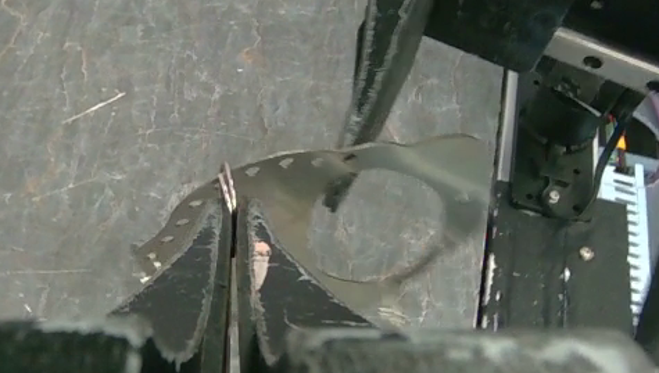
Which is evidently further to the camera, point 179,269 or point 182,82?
point 182,82

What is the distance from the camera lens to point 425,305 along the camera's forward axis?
0.508 metres

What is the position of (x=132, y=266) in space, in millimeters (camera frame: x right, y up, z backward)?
(-166, -68, -494)

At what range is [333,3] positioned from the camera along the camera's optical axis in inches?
27.07

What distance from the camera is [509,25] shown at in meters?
0.200

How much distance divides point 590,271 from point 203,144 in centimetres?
35.2

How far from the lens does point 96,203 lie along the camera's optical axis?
521mm

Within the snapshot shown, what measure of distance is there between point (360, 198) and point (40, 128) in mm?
317

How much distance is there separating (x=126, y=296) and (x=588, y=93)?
0.411 meters

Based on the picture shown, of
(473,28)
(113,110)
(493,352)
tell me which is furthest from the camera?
(113,110)

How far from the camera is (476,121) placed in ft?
2.016

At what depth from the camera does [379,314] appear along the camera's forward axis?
49.8 cm

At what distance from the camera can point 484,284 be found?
20.64 inches

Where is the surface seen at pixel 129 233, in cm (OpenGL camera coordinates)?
(-17.5, -4.2, -50.9)

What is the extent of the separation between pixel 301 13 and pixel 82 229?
0.343 m

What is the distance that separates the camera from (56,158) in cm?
53.9

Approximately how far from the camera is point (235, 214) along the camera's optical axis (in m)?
0.133

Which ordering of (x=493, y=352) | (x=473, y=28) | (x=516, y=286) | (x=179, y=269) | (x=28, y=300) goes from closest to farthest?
(x=493, y=352), (x=179, y=269), (x=473, y=28), (x=28, y=300), (x=516, y=286)

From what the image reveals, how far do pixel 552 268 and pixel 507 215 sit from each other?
0.056 meters

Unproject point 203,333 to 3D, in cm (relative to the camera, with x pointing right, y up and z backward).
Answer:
(-1.5, -1.8, -7.2)

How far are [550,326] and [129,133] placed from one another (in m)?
0.402

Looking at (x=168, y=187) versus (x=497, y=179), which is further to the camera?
(x=497, y=179)

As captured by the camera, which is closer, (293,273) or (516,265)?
(293,273)
